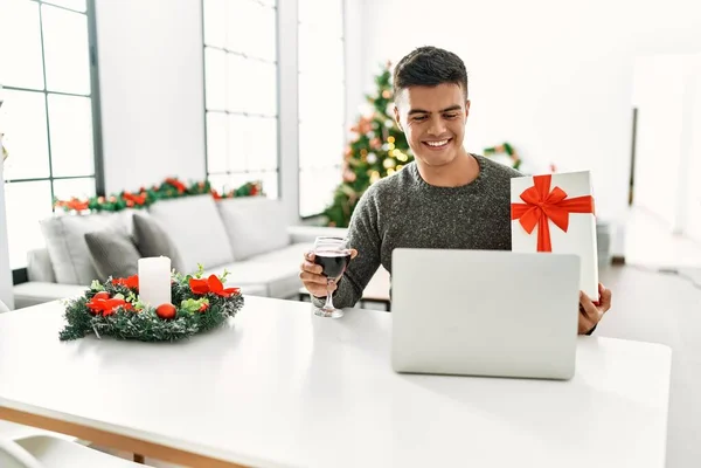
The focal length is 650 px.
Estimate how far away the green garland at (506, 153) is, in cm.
683.6
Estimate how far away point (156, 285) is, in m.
1.446
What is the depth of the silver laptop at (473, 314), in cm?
108.0
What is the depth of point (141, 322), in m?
1.375
